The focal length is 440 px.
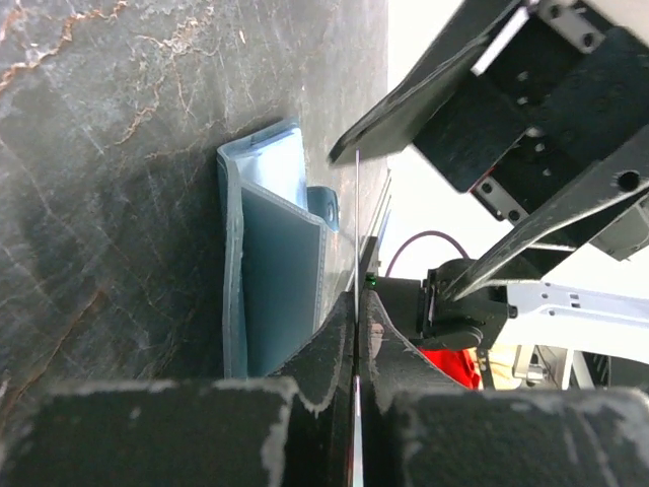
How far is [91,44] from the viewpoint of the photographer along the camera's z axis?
0.343ft

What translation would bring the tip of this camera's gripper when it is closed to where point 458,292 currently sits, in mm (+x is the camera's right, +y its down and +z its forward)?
(39, -1, 11)

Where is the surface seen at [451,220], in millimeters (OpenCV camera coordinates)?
(218, -39, 732)

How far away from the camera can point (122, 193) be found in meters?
0.118

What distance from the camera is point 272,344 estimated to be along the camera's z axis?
6.29 inches

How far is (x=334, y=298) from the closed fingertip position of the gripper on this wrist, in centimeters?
22.3

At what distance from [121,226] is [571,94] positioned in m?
0.186

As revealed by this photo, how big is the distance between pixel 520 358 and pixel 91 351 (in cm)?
101.9

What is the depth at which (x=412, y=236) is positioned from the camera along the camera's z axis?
0.759m

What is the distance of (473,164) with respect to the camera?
0.215 metres

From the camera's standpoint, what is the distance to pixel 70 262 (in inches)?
4.08

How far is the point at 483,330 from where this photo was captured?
40.4 cm

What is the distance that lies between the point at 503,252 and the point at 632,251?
0.194 metres

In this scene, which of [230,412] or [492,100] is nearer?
[230,412]

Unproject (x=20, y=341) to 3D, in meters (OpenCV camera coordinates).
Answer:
(-0.061, 0.020, 0.093)

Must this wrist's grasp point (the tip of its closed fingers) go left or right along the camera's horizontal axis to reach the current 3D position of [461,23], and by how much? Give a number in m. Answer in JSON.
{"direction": "right", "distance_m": 0.047}

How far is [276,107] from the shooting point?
0.215 m

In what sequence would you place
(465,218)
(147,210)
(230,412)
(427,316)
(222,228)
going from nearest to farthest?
1. (230,412)
2. (147,210)
3. (222,228)
4. (427,316)
5. (465,218)

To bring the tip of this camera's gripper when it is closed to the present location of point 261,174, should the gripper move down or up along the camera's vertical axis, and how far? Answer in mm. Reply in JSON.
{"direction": "up", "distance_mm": 47}

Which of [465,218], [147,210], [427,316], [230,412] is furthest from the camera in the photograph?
[465,218]

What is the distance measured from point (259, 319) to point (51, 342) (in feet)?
0.233

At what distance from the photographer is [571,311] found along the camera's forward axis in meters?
0.394

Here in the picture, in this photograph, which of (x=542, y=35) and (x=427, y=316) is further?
(x=427, y=316)

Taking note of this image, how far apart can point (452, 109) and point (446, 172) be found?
0.032 meters

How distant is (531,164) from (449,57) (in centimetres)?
7.6

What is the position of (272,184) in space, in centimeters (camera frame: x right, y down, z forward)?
(-2.2, -2.5, 18.8)

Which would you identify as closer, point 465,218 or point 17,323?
point 17,323
